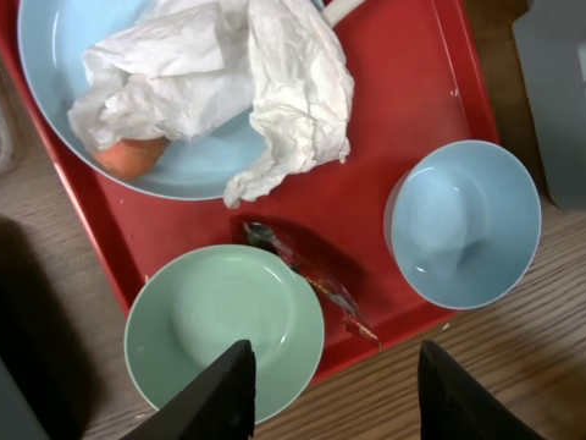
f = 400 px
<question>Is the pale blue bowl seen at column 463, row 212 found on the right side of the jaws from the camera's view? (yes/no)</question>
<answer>Yes.</answer>
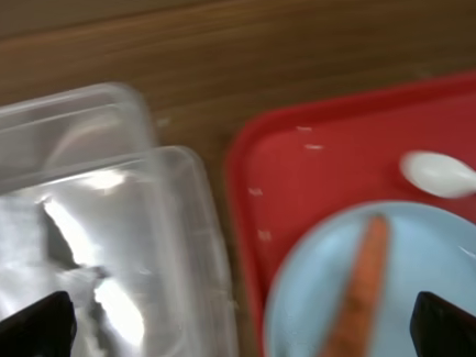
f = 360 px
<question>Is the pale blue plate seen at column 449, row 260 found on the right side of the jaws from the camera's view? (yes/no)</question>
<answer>Yes.</answer>
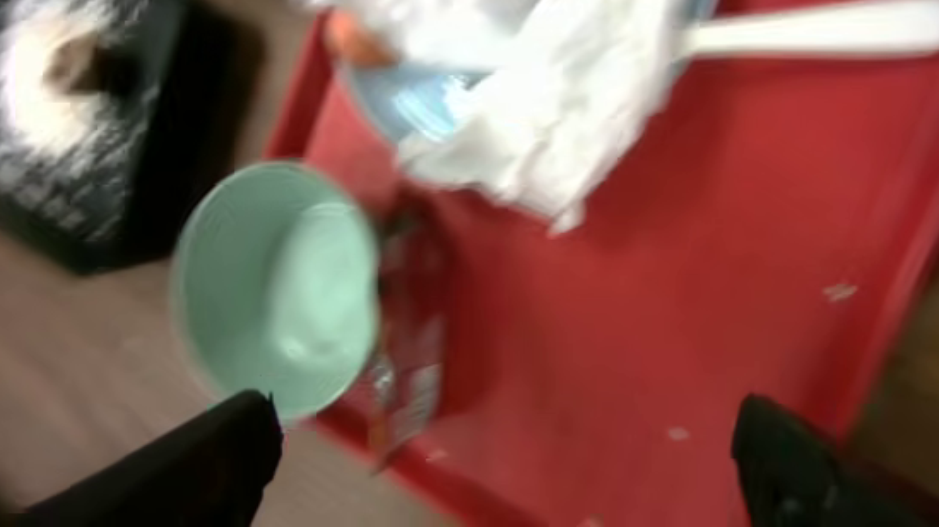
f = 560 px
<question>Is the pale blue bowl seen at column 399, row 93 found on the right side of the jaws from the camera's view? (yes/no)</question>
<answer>No.</answer>
